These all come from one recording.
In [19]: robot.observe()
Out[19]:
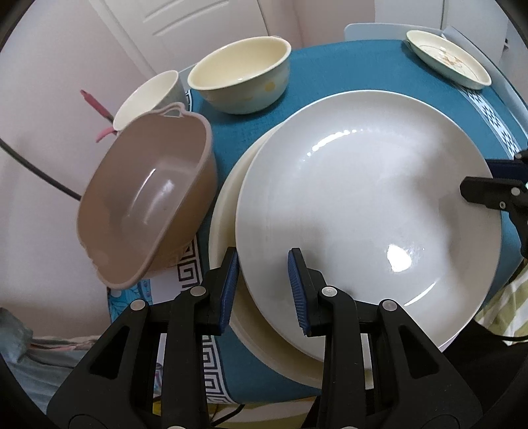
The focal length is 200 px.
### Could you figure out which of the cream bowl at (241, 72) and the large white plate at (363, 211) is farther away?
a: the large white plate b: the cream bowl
b

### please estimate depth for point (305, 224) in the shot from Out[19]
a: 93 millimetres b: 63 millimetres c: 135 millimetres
c

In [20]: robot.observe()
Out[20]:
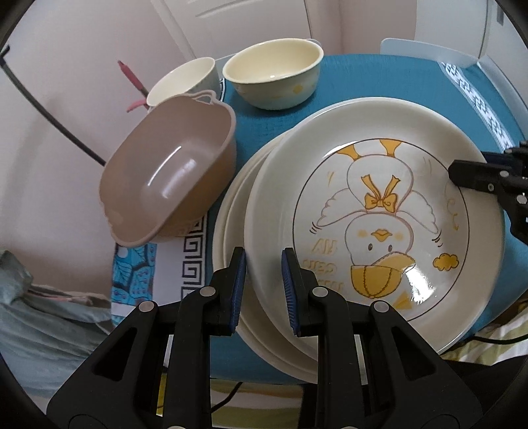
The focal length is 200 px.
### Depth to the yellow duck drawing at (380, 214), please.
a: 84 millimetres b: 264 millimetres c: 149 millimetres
c

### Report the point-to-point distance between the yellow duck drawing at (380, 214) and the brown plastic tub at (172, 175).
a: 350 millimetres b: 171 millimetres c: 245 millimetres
c

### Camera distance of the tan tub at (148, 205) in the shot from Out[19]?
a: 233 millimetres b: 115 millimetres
a

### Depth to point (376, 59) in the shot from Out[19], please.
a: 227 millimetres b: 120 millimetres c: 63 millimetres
a

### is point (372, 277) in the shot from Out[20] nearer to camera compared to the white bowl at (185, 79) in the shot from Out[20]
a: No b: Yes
b

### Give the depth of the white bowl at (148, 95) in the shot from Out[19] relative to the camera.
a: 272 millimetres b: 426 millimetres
a

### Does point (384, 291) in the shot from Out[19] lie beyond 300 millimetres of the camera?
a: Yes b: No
b

